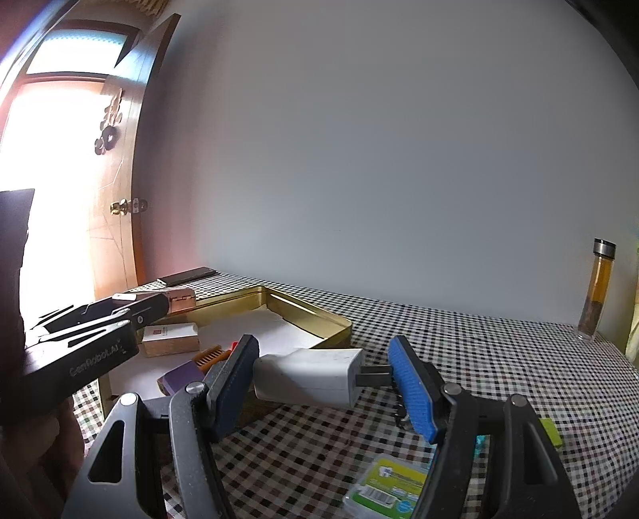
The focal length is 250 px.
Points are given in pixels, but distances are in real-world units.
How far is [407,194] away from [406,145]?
0.340ft

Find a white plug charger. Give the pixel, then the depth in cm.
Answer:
(310, 377), 9.3 cm

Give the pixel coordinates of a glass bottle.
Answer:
(597,290)

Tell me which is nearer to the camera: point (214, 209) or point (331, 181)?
point (331, 181)

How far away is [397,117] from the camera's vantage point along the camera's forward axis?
0.411 m

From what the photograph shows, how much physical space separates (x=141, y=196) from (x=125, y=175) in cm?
11.5

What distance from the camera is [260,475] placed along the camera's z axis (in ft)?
0.438

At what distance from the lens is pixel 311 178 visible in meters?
0.517

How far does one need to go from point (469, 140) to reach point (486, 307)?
34.0 cm

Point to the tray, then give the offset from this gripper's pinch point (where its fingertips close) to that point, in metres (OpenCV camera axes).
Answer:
(312, 310), offset (-0.016, 0.013, 0.208)

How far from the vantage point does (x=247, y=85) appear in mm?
520

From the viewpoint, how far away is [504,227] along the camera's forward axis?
0.380 meters

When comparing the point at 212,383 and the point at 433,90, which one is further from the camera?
the point at 433,90

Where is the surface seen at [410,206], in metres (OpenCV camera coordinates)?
(0.174, -0.135, 0.449)

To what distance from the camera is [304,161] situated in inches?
20.20

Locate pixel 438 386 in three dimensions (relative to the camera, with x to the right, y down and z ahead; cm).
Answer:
(3.8, 3.7, 6.8)

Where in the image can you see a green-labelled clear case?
[389,489]

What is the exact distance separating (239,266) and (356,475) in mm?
601

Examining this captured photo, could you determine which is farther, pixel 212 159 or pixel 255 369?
pixel 212 159

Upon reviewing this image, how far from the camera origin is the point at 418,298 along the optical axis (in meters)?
0.482

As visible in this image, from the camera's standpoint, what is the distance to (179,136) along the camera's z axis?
65.6 centimetres
